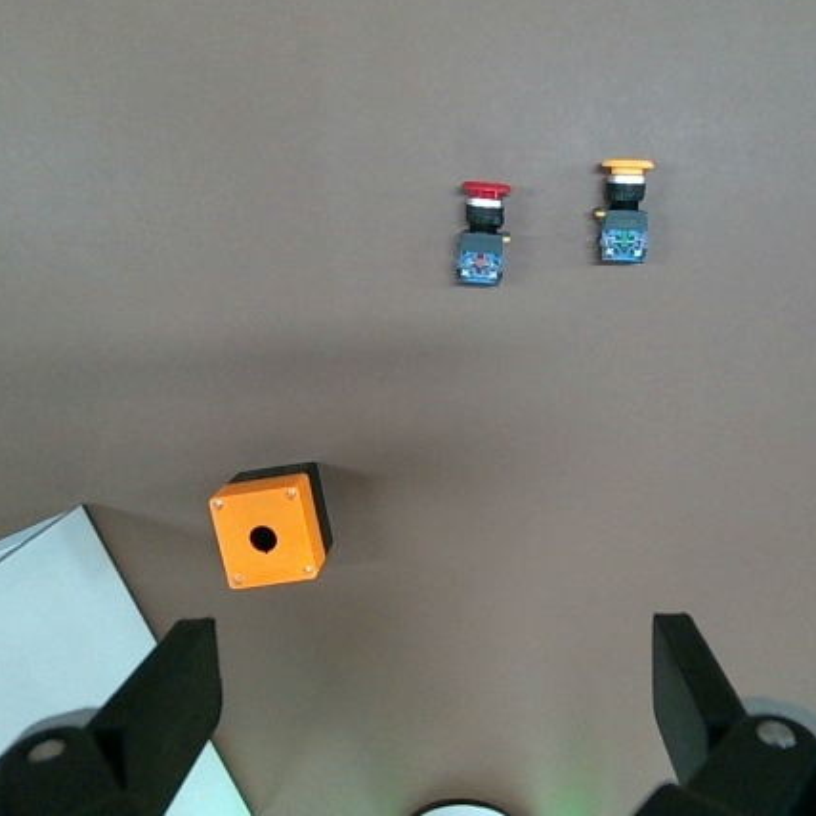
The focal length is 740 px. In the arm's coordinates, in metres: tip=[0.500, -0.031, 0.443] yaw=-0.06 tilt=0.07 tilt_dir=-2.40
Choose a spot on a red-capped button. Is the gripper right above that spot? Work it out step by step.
Red-capped button: pixel (476, 190)
Spot straight below the gripper: (492, 341)
Error right in the image ≈ -0.009 m
Error up in the image ≈ 0.120 m
Image right, in the arm's axes = (cos(yaw), sin(yaw)) = (cos(-0.06), sin(-0.06)) = (0.998, -0.060)
Image up, in the arm's axes = (-sin(yaw), cos(yaw)) = (0.060, 0.998)
Move = error right × image right + error up × image up = -0.009 × (0.998, -0.060) + 0.120 × (0.060, 0.998) = (-0.002, 0.120) m
Goal = tip + move = (0.500, -0.031) + (-0.002, 0.120) = (0.498, 0.089) m
Length of the move = √((-0.002)² + 0.120²) = 0.120 m
Lined up (within 0.02 m)? 0.120 ≥ 0.02, so no
